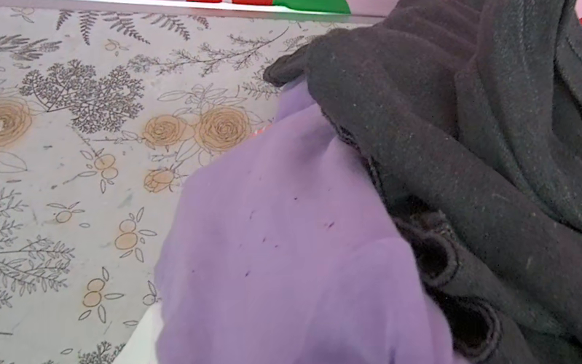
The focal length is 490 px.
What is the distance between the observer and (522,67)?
0.158 m

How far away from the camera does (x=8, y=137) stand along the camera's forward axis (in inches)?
15.96

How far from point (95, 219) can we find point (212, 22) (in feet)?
0.604

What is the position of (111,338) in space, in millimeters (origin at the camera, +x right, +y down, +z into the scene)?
(-98, 84, 335)

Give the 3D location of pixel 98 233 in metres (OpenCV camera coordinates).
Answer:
(-0.117, 0.029, 0.368)

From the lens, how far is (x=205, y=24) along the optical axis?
457 mm

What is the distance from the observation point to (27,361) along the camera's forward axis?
0.333 m

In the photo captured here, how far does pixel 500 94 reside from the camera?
0.161 m

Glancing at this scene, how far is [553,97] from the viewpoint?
0.577 feet

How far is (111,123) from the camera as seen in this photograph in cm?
40.9

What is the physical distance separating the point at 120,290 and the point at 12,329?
0.056 metres

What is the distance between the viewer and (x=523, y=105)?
154 millimetres

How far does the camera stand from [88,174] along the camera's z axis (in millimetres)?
389

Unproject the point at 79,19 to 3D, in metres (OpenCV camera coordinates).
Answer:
(-0.165, -0.129, 0.459)
